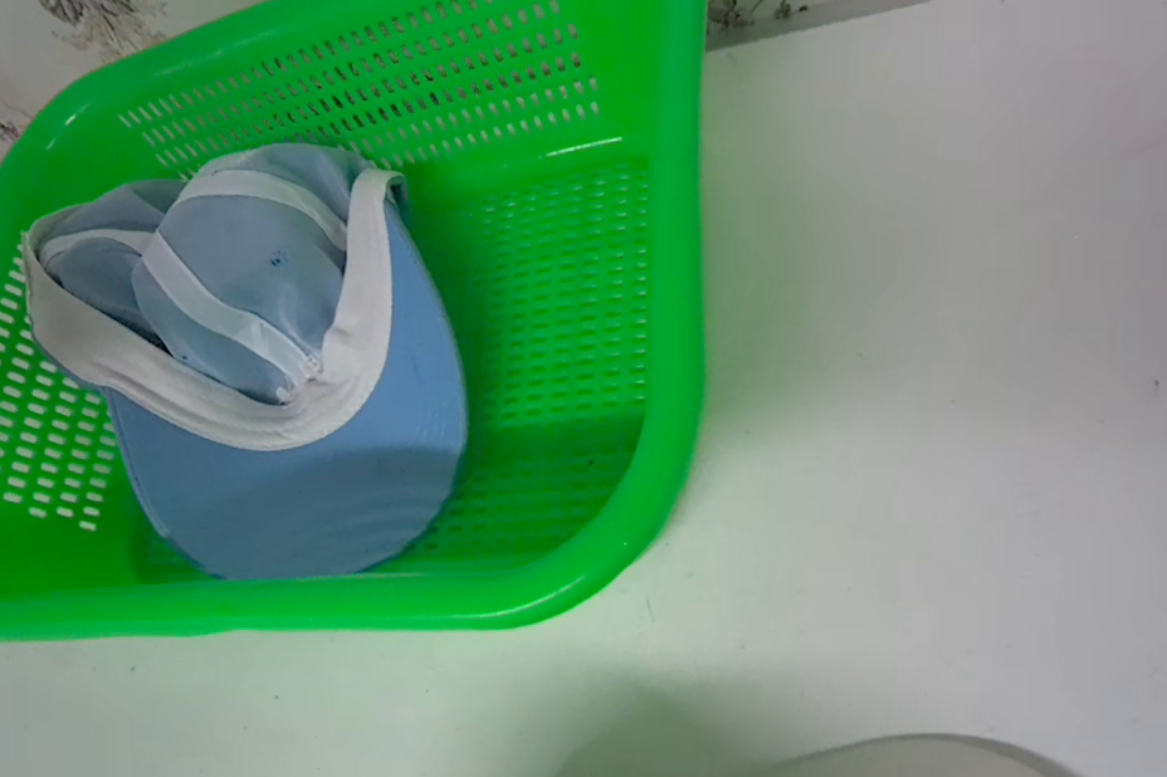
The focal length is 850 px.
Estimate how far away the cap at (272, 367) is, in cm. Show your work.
True span: about 15.8 cm
Edges: (113, 420), (443, 311)
Apparent span = sqrt((443 - 113)^2 + (420 - 311)^2) = 348 px
Distance from the camera = focal length * true span / apparent span = 850 * 15.8 / 348 = 38.6 cm
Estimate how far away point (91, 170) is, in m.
0.445
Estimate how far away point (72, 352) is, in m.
0.393
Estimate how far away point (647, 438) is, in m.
0.237
